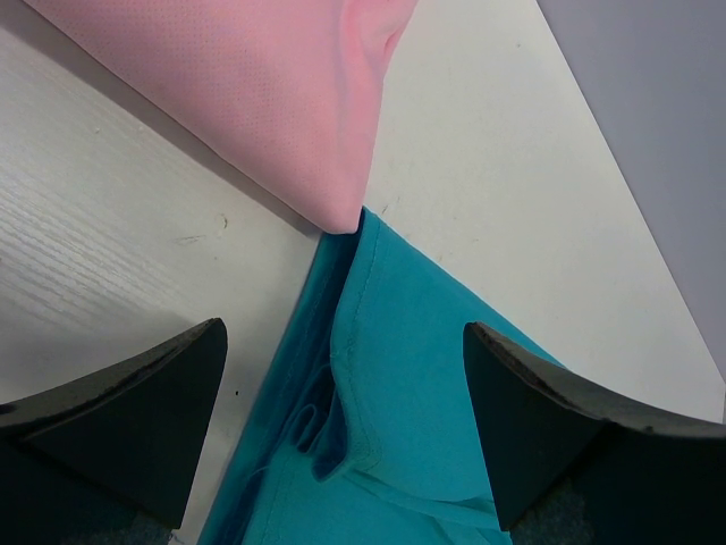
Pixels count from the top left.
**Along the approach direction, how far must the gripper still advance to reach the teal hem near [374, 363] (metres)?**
0.025 m from the fingertips.

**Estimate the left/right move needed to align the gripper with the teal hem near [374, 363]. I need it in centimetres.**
It's 1.2 cm to the right.

